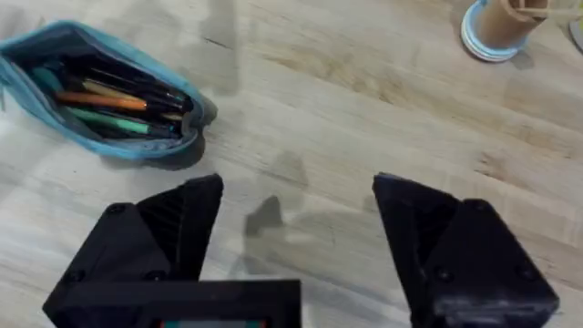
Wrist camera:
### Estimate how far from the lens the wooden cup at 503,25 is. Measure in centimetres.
37.0 cm

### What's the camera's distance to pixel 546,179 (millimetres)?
401 mm

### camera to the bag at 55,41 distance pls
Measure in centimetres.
31.8 cm

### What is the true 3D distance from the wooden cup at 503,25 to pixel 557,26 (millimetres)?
130 mm

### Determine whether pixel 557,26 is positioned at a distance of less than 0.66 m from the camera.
yes

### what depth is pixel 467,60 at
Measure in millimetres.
424 mm

